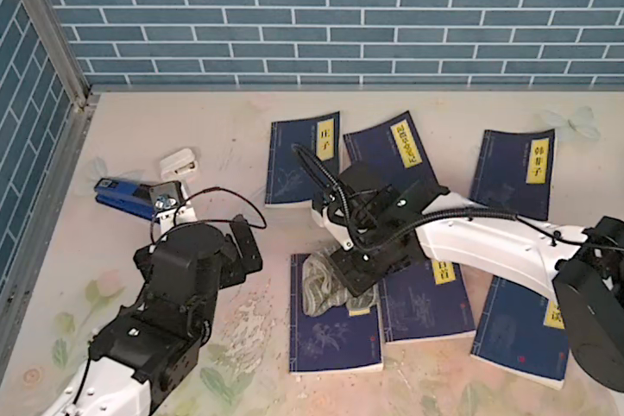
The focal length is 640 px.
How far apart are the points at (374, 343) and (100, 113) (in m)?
0.692
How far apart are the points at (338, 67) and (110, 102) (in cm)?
44.5
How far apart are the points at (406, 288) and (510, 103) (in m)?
0.466
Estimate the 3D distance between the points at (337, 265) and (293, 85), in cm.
53.7
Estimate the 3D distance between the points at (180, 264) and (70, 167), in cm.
64.3
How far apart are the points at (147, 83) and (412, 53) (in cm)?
52.6
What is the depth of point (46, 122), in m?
1.171
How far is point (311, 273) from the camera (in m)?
0.932
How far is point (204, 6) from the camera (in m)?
1.119
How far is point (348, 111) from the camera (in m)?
1.185
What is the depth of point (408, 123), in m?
1.134
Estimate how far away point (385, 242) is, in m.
0.688
